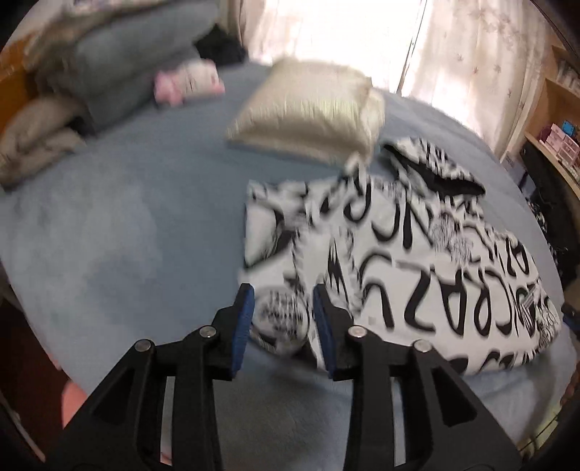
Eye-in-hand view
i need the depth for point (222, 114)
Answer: around 57.9 centimetres
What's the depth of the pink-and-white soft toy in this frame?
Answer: around 58.2 centimetres
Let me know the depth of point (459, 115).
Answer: around 107.3 centimetres
